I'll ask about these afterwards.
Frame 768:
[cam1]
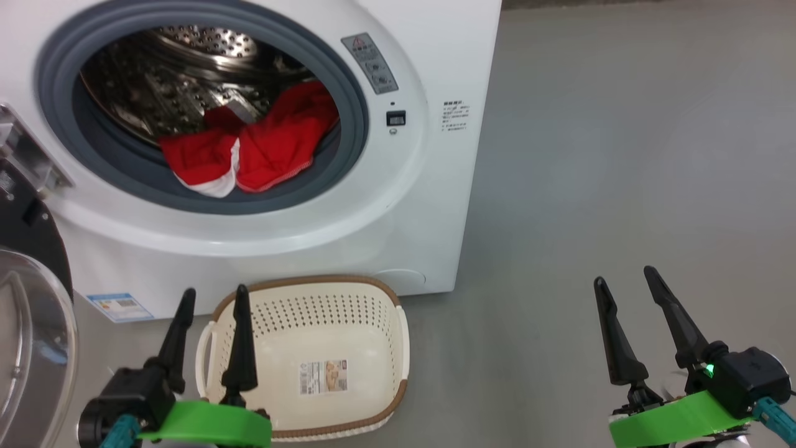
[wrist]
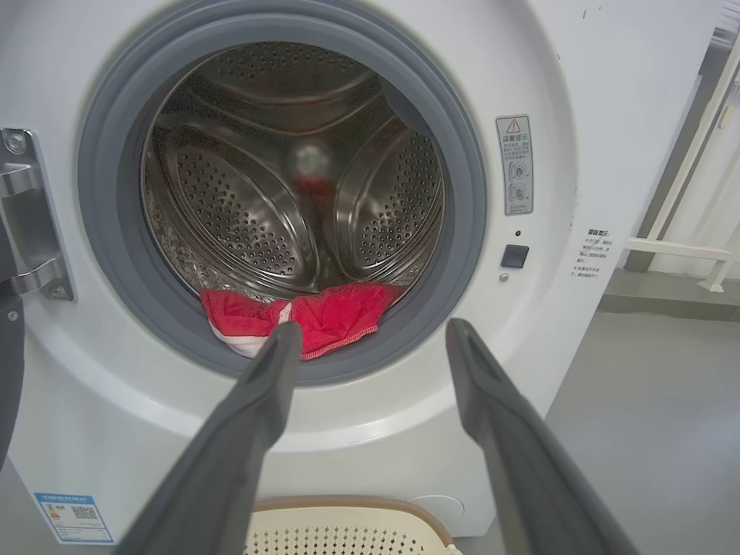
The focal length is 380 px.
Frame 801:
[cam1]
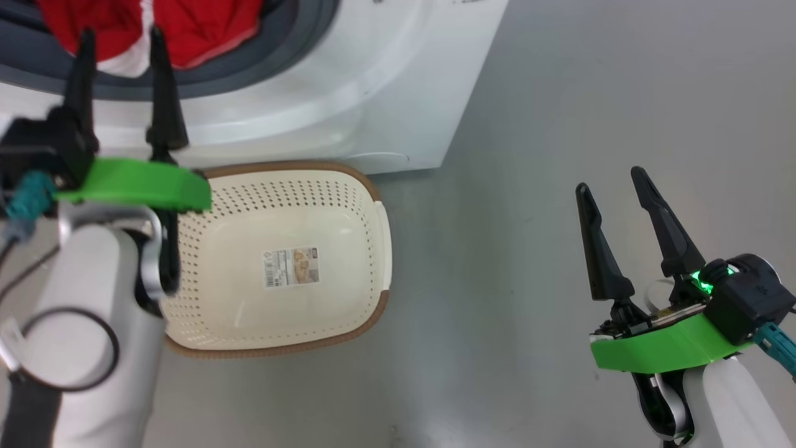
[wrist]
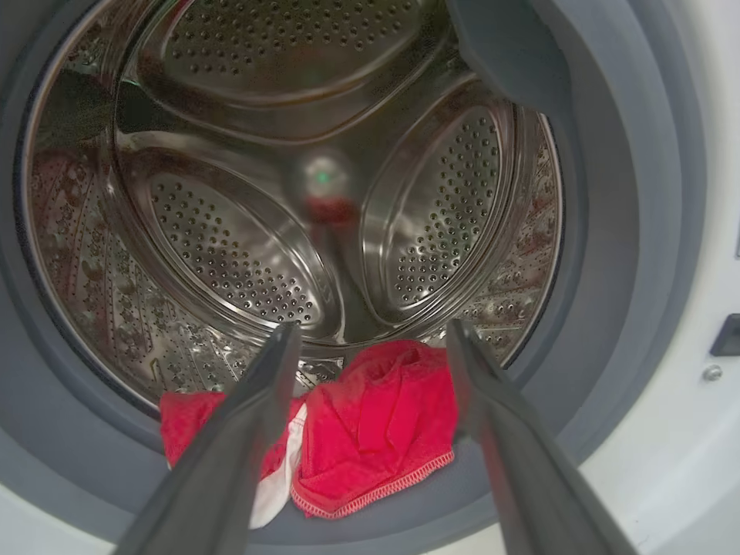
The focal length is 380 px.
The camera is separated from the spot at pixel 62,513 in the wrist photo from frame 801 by eighteen centimetres.
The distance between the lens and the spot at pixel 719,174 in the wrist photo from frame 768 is one hundred twenty-five centimetres.
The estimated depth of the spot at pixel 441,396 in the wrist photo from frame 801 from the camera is twenty-five centimetres.
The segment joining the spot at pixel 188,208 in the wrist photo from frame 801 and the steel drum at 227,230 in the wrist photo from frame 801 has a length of five centimetres.
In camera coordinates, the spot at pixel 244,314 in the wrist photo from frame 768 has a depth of forty centimetres.
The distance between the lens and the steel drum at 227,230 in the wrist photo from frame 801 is forty-eight centimetres.
